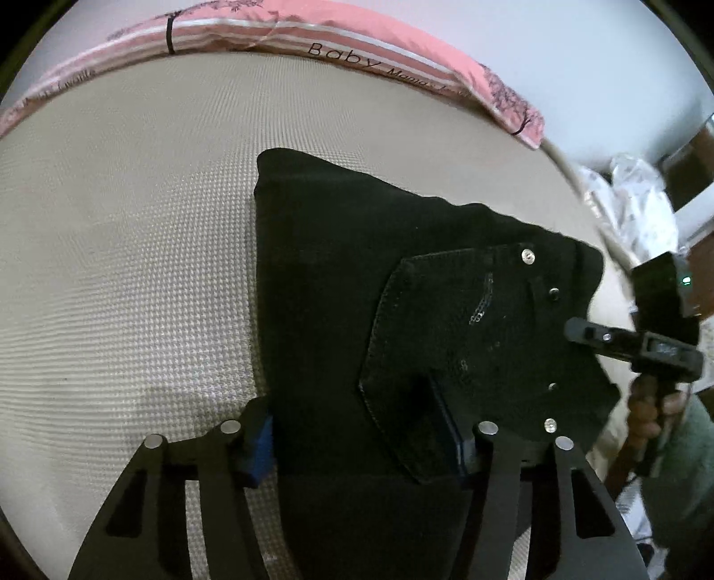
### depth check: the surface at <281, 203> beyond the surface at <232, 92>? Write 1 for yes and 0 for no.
0

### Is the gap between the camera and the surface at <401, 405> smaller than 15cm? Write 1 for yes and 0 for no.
1

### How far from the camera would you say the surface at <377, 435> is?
Looks like 10.7cm.

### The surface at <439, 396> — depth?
I'd say 9.5cm.

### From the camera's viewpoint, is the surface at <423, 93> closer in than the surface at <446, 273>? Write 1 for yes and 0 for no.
0

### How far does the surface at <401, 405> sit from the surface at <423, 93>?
Around 41.1cm, point to point.

